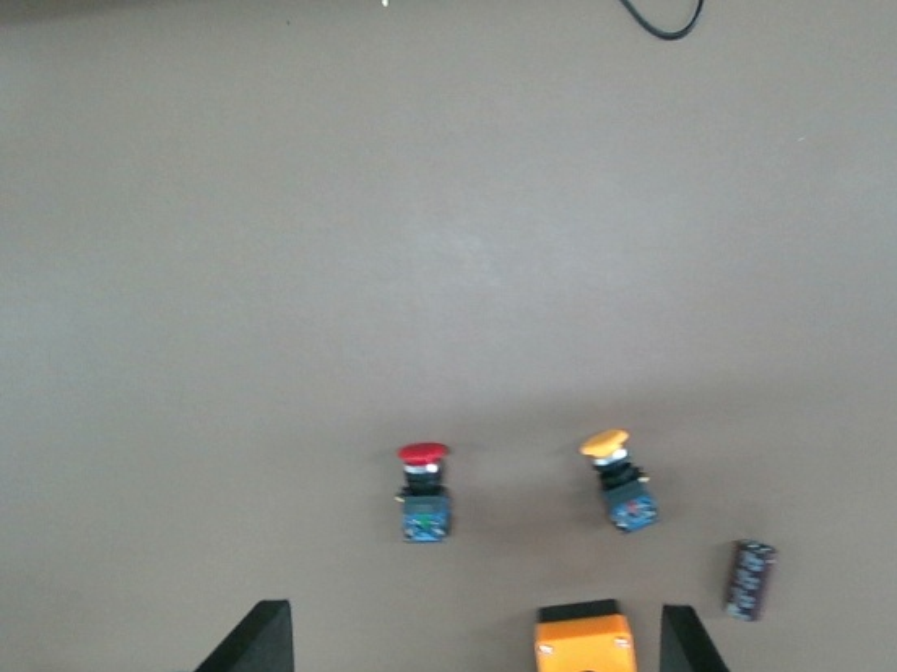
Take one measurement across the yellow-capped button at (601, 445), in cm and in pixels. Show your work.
Actual size ≈ 3.8 cm
Edge pixels: (585, 454), (627, 433)
Apparent size = √((627 − 585)² + (454 − 433)²) = 47 px
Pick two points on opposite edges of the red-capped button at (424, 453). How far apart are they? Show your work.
Actual size ≈ 3.9 cm
Edge pixels: (398, 453), (446, 453)
Apparent size = 446 − 398 = 48 px
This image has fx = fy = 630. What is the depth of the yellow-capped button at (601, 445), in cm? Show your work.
Depth = focal length × actual size ÷ apparent size = 630 × 3.8 ÷ 47 = 50.9 cm
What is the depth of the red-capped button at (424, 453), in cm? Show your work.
Depth = focal length × actual size ÷ apparent size = 630 × 3.9 ÷ 48 = 51.2 cm
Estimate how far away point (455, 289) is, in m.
0.52
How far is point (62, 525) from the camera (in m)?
0.55
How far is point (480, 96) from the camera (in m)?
0.50
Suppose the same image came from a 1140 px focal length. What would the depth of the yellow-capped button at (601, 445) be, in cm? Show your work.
Depth = focal length × actual size ÷ apparent size = 1140 × 3.8 ÷ 47 = 92.2 cm
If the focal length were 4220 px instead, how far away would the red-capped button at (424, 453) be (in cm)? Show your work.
Depth = focal length × actual size ÷ apparent size = 4220 × 3.9 ÷ 48 = 342.9 cm
